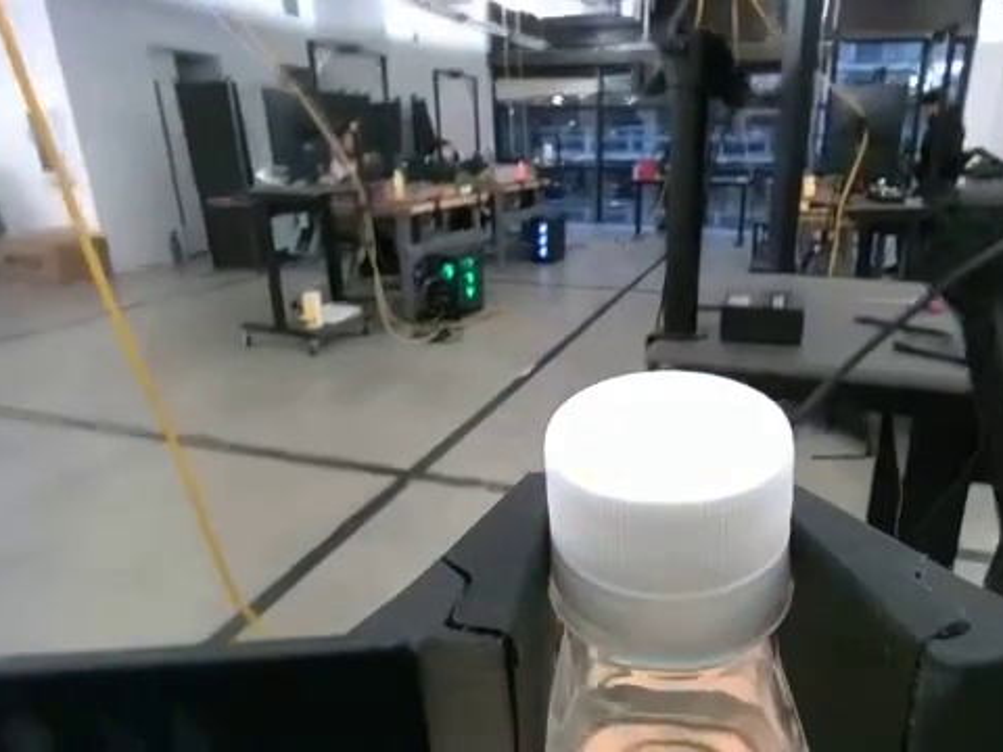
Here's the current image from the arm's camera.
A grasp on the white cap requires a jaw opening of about 3 centimetres.
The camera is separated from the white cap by 8 centimetres.
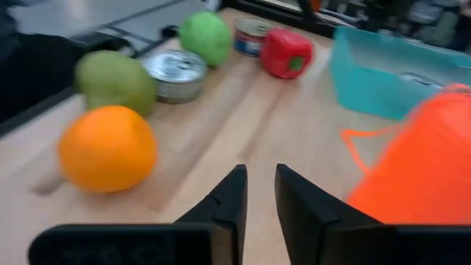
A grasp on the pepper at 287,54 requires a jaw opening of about 8 centimetres.
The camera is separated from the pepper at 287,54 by 37 centimetres.
